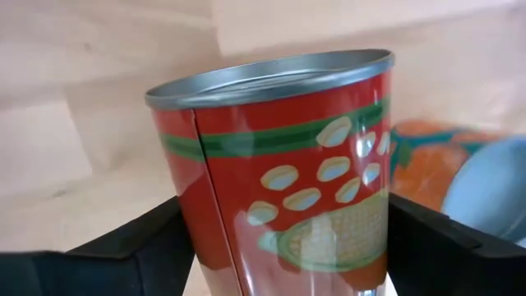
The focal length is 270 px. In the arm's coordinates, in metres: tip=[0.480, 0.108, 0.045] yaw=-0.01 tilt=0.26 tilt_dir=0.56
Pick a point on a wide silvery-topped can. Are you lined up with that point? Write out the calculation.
Wide silvery-topped can: at (273, 126)
Spot straight below the gripper: (286, 194)
Offset right in the image ≈ -0.019 m
Offset up in the image ≈ 0.035 m
Image right, in the arm's axes = (cos(yaw), sin(yaw)) = (cos(-0.01), sin(-0.01)) = (1.000, -0.010)
Image up, in the arm's axes = (-sin(yaw), cos(yaw)) = (0.010, 1.000)
Move = offset right * image right + offset up * image up = -0.019 * (1.000, -0.010) + 0.035 * (0.010, 1.000) = (-0.019, 0.035) m
Goal = tip + move = (0.480, 0.108) + (-0.019, 0.035) = (0.461, 0.143) m
Length of the move = sqrt((-0.019)^2 + 0.035^2) = 0.040 m
Lined up (within 0.02 m)? 0.040 >= 0.02, so no
